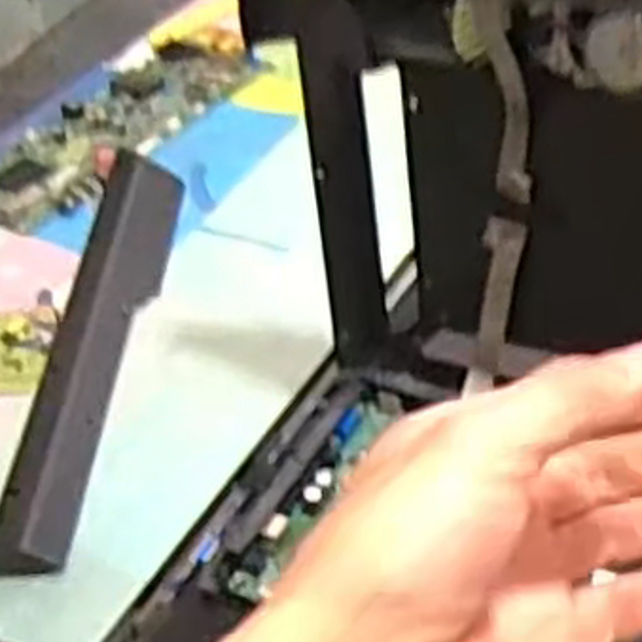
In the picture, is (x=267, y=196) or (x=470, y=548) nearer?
(x=470, y=548)

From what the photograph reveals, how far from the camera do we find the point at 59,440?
75.9 cm

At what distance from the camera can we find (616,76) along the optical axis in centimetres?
54.0

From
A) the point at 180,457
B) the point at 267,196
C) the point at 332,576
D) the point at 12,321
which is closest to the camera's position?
the point at 332,576

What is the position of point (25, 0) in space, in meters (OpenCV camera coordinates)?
(-0.374, -0.405, 1.619)

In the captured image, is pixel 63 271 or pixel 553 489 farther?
pixel 63 271

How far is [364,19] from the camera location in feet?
2.018

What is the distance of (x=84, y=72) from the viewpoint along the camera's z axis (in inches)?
43.96

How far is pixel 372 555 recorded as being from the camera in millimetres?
302

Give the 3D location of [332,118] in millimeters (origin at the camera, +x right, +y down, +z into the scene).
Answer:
(6, -103, 655)

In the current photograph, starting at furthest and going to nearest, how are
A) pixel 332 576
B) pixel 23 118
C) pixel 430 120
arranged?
pixel 23 118 → pixel 430 120 → pixel 332 576

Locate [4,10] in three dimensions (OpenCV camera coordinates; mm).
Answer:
(-400, -393, 1618)

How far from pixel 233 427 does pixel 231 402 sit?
20 mm

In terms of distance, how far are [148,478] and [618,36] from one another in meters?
0.371

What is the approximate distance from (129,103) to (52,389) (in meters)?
0.340

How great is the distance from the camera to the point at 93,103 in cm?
105.5

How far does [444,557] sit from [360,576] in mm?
20

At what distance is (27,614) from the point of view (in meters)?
0.679

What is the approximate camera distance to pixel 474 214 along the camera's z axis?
2.248 feet

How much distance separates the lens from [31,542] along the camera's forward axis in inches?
27.33

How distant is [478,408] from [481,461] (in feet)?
0.051

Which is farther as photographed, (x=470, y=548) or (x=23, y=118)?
(x=23, y=118)

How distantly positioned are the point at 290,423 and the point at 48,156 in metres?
0.381
